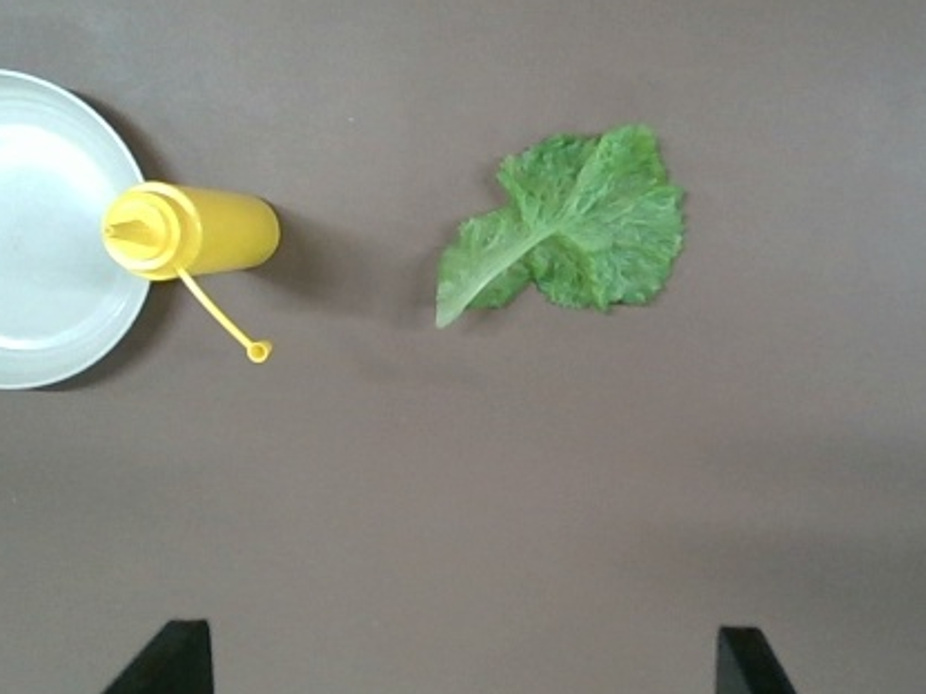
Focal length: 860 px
### how much distance between gripper fingers and the yellow squeeze bottle
In millimetres, please. Digits only.
315

### Is the lettuce leaf within a radius of 200 mm around the gripper fingertips? Yes or no?
no

